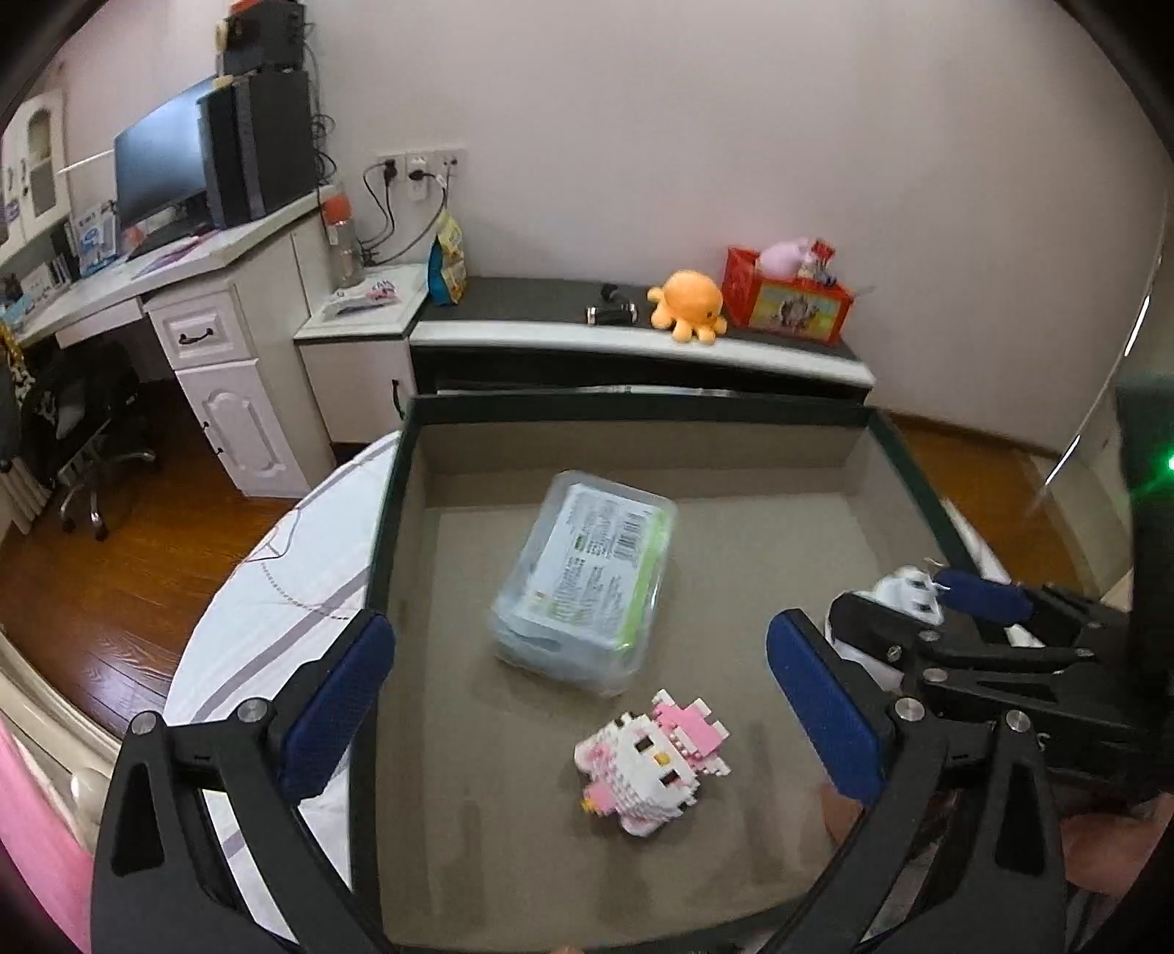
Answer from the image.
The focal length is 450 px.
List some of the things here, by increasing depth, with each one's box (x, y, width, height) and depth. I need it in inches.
pink white block figurine: [574, 690, 155, 147]; 5.1 in
clear plastic container: [490, 471, 187, 225]; 6.5 in
orange octopus plush: [647, 271, 80, 73]; 37.4 in
pink plush toy: [758, 238, 54, 42]; 38.4 in
yellow blue snack bag: [428, 210, 39, 95]; 39.4 in
clear bottle: [321, 193, 44, 96]; 39.7 in
red toy box: [721, 247, 133, 96]; 40.0 in

